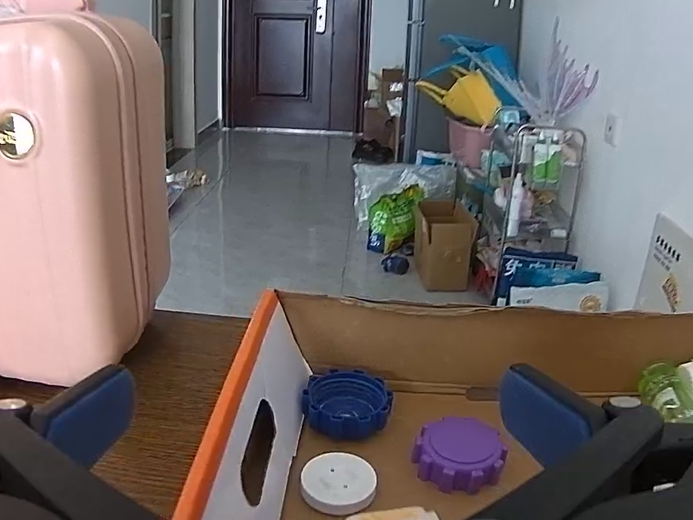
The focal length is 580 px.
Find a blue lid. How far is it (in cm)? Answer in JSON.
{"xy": [346, 402], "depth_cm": 33.0}
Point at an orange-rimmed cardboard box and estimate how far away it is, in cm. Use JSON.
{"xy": [238, 393], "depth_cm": 26.2}
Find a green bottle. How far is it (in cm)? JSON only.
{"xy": [669, 389], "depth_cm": 31.7}
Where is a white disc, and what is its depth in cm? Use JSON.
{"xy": [338, 481], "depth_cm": 28.4}
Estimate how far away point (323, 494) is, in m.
0.28
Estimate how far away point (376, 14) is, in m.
4.28
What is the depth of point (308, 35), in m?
4.38
